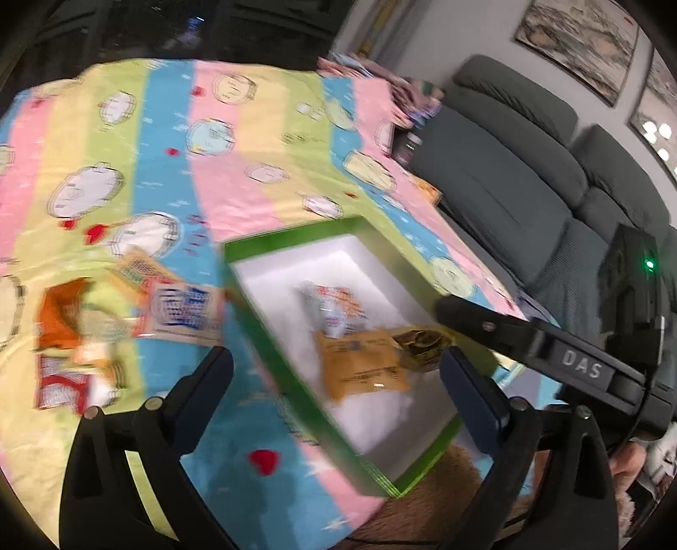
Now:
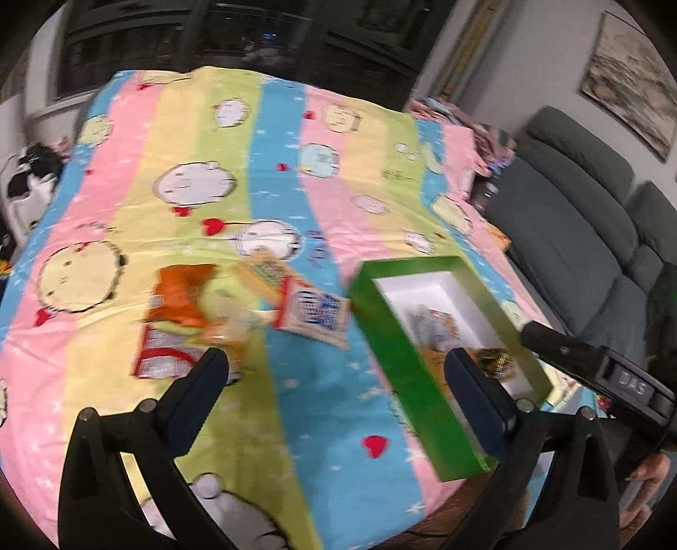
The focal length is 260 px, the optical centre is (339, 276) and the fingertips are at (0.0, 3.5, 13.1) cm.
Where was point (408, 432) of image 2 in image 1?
[304, 442]
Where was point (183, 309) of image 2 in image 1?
[59, 333]
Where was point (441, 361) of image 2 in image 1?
[337, 351]
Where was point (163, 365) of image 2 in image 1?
[53, 393]
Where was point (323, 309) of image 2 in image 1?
[189, 306]
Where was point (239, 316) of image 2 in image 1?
[103, 330]
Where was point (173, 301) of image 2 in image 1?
[50, 325]
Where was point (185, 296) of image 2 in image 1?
[58, 319]
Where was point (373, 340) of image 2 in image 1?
[251, 333]
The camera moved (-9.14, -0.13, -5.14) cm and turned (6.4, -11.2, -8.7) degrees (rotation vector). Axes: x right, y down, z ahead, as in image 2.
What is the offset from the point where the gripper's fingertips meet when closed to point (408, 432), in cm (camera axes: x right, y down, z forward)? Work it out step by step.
Match in image 1: (304, 442)
Lens distortion: too large to triangulate
Depth by eye ≈ 23.7 cm
Right of the camera ≈ 7.5 cm
Down from the camera ≈ 16.8 cm
From the fingertips = (right, down, depth) - fingertips = (7.5, 16.8, 23.7) - (0.0, 3.5, 13.1) = (7.5, 13.3, 10.6) cm
Would the fingertips close on that exact spot? no
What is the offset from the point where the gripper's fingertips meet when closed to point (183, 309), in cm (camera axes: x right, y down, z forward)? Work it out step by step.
Match in image 1: (59, 333)
Lens distortion: too large to triangulate
Depth by eye ≈ 22.9 cm
Right of the camera ≈ -15.9 cm
Down from the camera ≈ 3.4 cm
From the fingertips = (right, down, depth) - fingertips = (-15.9, 3.4, 22.9) - (0.0, 3.5, 13.1) = (-15.9, -0.1, 9.8) cm
Would the fingertips close on that exact spot? no
